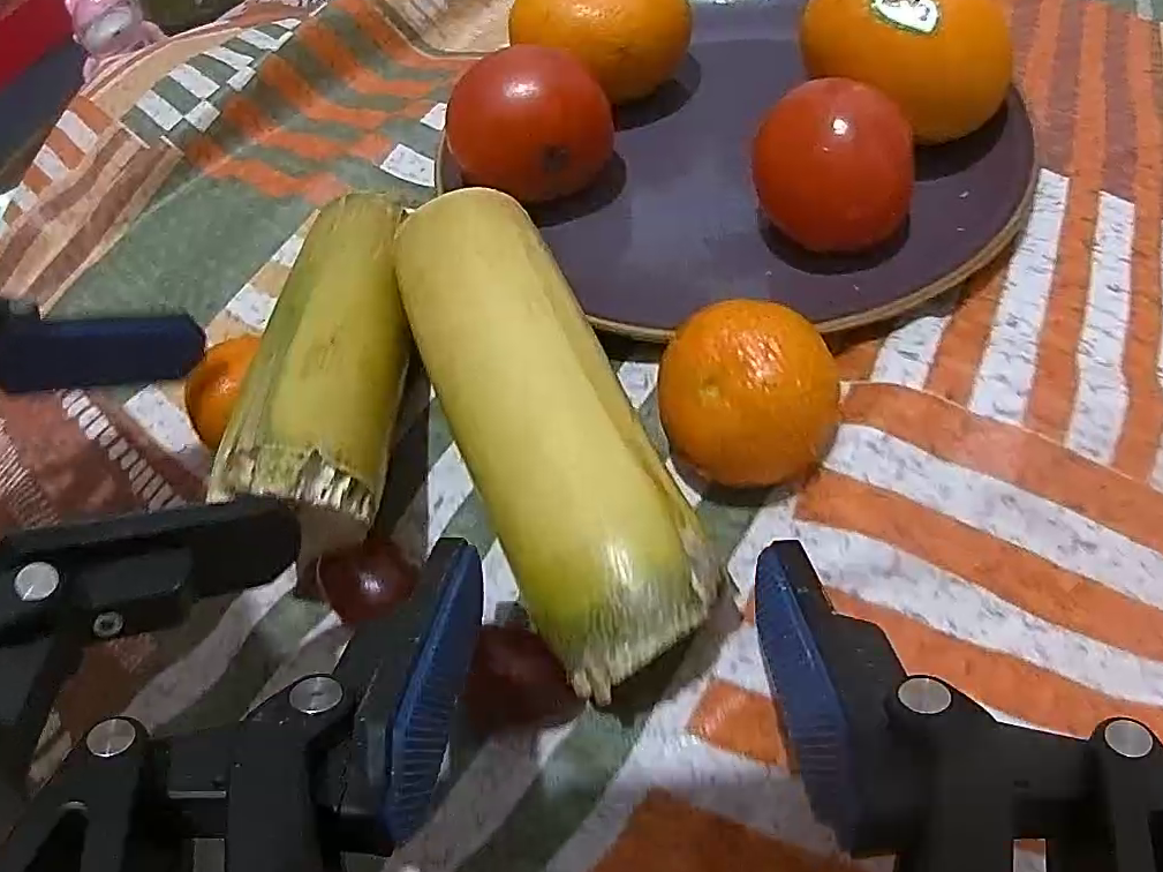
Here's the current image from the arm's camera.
The true width of the small mandarin @ (x=747, y=393) is 3.6 cm.
Measured from the camera, the farther of the small mandarin @ (x=747, y=393) and the dark purple plate @ (x=716, y=247) is the dark purple plate.
Taking depth into account, the small mandarin @ (x=747, y=393) and the dark purple plate @ (x=716, y=247) are 7.9 cm apart.
